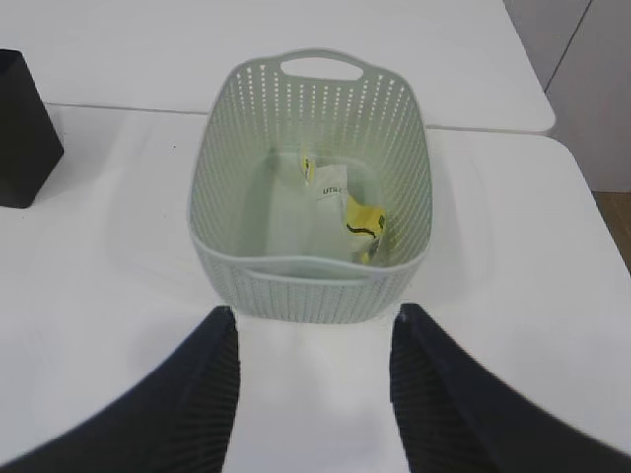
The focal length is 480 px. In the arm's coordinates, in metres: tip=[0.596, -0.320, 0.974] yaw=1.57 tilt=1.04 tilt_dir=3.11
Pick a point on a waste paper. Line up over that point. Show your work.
Waste paper: pixel (346, 209)
Where the gripper would land: (292, 457)
Offset right in the picture ≈ 0.043 m
Offset up in the picture ≈ 0.180 m
Picture right, in the arm's axes = (cos(yaw), sin(yaw)) = (cos(1.57), sin(1.57)) = (0.001, 1.000)
Picture up, in the arm's axes = (-sin(yaw), cos(yaw)) = (-1.000, 0.001)
Move = offset right × picture right + offset up × picture up = 0.043 × (0.001, 1.000) + 0.180 × (-1.000, 0.001) = (-0.180, 0.043) m
Target = tip + move = (0.596, -0.320) + (-0.180, 0.043) = (0.416, -0.277) m
Distance to move = √((-0.180)² + 0.043²) = 0.185 m
Lined up to begin with (within 0.02 m)? 0.185 ≥ 0.02, so no
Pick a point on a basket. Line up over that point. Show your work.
Basket: pixel (227, 176)
Where the gripper would land: (292, 457)
Offset right in the picture ≈ -0.051 m
Offset up in the picture ≈ 0.191 m
Picture right, in the arm's axes = (cos(yaw), sin(yaw)) = (cos(1.57), sin(1.57)) = (0.001, 1.000)
Picture up, in the arm's axes = (-sin(yaw), cos(yaw)) = (-1.000, 0.001)
Move = offset right × picture right + offset up × picture up = -0.051 × (0.001, 1.000) + 0.191 × (-1.000, 0.001) = (-0.191, -0.051) m
Target = tip + move = (0.596, -0.320) + (-0.191, -0.051) = (0.405, -0.371) m
Distance to move = √((-0.191)² + (-0.051)²) = 0.198 m
Lined up to begin with (within 0.02 m)? 0.198 ≥ 0.02, so no
